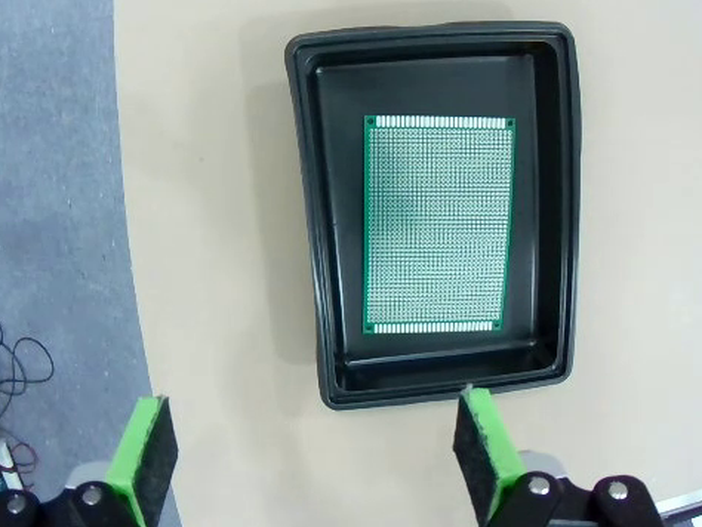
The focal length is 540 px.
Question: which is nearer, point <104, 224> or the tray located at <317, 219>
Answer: Pretty sure it's the tray located at <317, 219>.

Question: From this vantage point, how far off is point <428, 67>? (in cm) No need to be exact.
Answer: It's 25 centimeters away.

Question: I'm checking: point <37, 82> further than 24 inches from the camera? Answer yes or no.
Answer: Yes

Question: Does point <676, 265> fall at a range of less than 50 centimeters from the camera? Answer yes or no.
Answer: Yes

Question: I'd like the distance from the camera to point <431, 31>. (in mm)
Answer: The camera is 225 millimeters from point <431, 31>.

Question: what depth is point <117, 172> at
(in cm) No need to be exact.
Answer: Approximately 110 centimeters.

